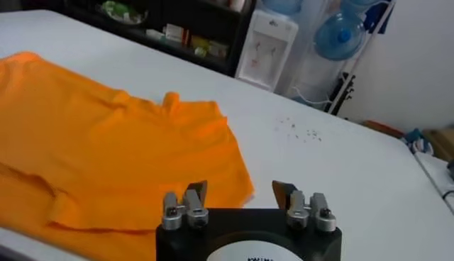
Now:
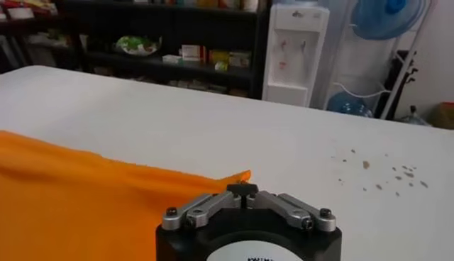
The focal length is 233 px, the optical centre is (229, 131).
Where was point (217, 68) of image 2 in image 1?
[196, 53]
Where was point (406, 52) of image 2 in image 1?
[347, 74]
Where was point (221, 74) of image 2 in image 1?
[200, 59]
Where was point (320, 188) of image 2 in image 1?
[265, 130]
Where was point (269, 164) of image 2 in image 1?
[238, 114]
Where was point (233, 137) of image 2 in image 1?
[218, 97]
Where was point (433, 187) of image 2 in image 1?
[324, 141]
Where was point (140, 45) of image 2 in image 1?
[126, 13]
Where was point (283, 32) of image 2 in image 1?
[259, 35]
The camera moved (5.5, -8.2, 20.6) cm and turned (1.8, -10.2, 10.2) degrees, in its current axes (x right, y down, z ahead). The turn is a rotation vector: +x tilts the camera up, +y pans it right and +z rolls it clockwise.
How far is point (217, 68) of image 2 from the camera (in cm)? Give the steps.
Match in image 1: (196, 53)
Lens distortion: small
Corrected for the turn = (196, 53) rotated by (-1.8, 10.2, -10.2) degrees = (225, 65)
Parallax in x = 225 − 217 = 8 px, too small to triangulate
Estimated depth ≈ 159.0 cm
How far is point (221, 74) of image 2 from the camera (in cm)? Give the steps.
Match in image 1: (200, 59)
Lens distortion: small
Corrected for the turn = (200, 59) rotated by (-1.8, 10.2, -10.2) degrees = (230, 70)
Parallax in x = 230 − 221 = 9 px, too small to triangulate
Estimated depth ≈ 156.1 cm
